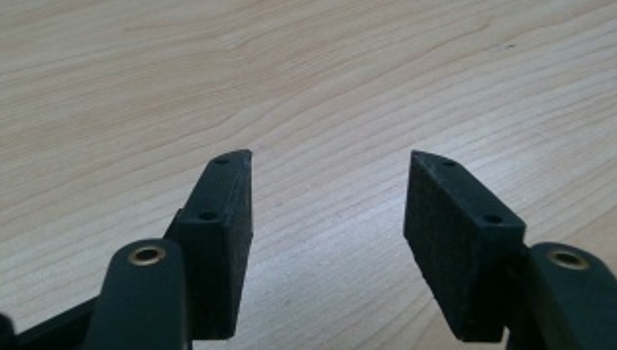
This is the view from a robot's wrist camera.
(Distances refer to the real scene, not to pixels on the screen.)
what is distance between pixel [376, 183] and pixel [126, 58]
~15.2 centimetres
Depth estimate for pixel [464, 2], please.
~26.1 centimetres
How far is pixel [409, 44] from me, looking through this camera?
~23.7 centimetres
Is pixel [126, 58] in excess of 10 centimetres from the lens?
Yes
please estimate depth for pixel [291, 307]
~15.1 centimetres
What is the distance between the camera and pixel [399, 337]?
~14.6 centimetres
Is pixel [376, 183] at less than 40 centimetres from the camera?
Yes
